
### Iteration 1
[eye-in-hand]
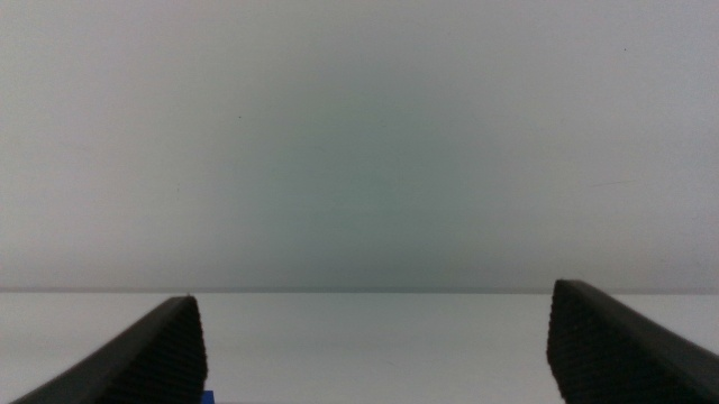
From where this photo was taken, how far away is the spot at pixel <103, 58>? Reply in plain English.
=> In this image, the depth of the spot at pixel <103, 58> is roughly 60.4 cm.

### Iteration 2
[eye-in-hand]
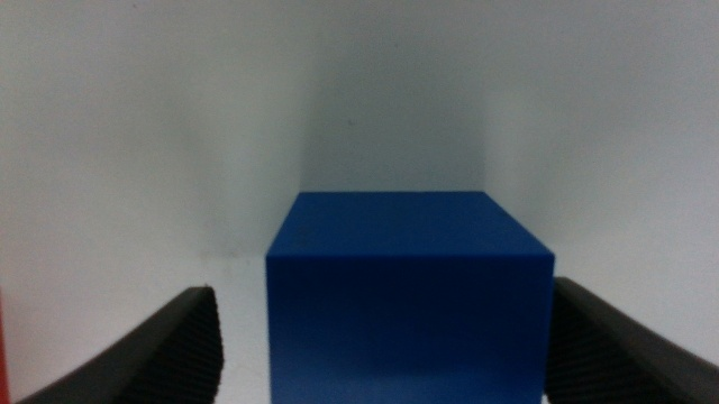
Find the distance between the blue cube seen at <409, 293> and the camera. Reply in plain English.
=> In this image, the depth of the blue cube seen at <409, 293> is roughly 9.9 cm.
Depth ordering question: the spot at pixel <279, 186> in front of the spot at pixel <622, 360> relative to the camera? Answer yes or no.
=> No
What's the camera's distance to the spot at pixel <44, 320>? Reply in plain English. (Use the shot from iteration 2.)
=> Along the camera's viewing axis, the spot at pixel <44, 320> is 13.5 cm out.

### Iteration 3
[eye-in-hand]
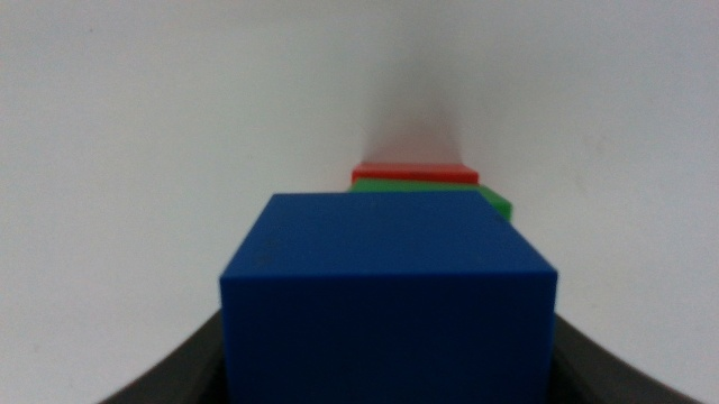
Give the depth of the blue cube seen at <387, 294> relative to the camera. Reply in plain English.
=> The blue cube seen at <387, 294> has a depth from the camera of 8.5 cm.
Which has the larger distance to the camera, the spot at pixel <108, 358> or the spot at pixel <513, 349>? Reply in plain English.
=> Depth comparison of the spot at pixel <108, 358> and the spot at pixel <513, 349>: the farther is the spot at pixel <108, 358>.
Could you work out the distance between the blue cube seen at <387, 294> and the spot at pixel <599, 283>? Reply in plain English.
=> Measured point to point, the blue cube seen at <387, 294> and the spot at pixel <599, 283> are 19.3 cm apart.
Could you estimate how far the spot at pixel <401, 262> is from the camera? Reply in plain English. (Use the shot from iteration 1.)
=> The camera is separated from the spot at pixel <401, 262> by 67.1 cm.
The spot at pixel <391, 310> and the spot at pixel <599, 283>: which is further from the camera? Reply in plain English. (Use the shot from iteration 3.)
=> Of the two, the spot at pixel <391, 310> and the spot at pixel <599, 283>, the farther is the spot at pixel <599, 283>.
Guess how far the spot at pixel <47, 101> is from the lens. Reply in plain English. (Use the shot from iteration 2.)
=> The estimated depth of the spot at pixel <47, 101> from the camera is 12.5 cm.
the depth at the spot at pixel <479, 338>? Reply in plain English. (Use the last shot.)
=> From where the picture was taken, the spot at pixel <479, 338> is about 8.6 cm away.
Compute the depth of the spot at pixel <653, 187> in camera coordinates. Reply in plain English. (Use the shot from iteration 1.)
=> The distance between the lens and the spot at pixel <653, 187> is 63.6 cm.
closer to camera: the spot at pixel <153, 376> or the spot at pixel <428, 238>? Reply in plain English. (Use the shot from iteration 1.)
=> Comparing the spot at pixel <153, 376> with the spot at pixel <428, 238>, the nearer to the camera is the spot at pixel <153, 376>.
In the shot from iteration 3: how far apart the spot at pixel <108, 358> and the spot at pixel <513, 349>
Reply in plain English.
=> Straight-line distance, the spot at pixel <108, 358> to the spot at pixel <513, 349>: 22.5 cm.
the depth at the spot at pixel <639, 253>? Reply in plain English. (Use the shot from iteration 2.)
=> The photo places the spot at pixel <639, 253> at a depth of 14.0 cm.
